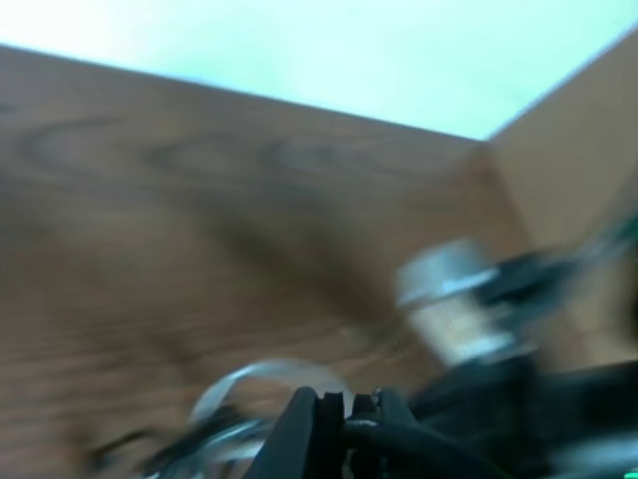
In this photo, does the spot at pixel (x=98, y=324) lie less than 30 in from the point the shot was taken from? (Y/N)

Y.

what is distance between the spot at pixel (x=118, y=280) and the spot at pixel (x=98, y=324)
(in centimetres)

3.9 cm.

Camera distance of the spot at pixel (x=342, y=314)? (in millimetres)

519 mm.

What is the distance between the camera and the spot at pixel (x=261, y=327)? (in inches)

17.8 in.

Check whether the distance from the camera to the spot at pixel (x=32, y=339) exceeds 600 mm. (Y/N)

N.

